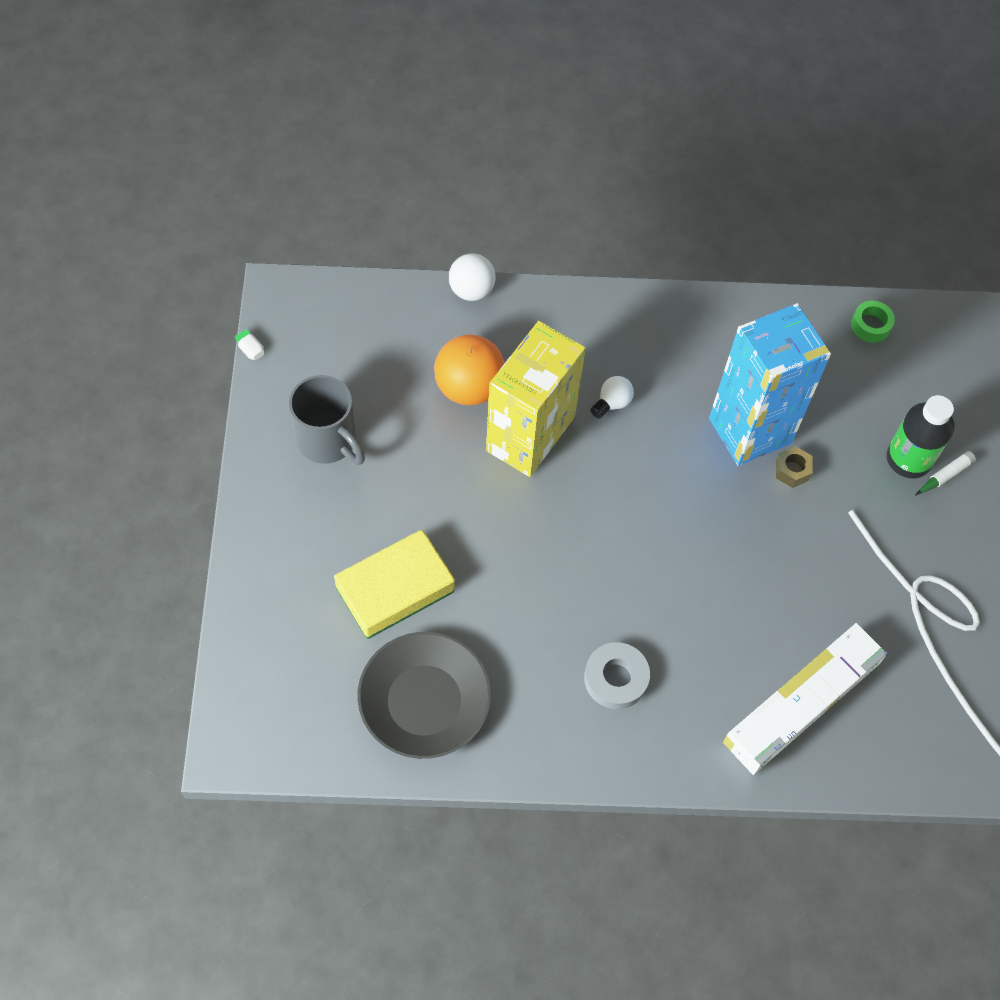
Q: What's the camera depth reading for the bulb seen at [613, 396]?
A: 5.6 ft
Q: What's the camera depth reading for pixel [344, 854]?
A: 8.0 ft
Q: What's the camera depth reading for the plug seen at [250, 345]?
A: 5.7 ft
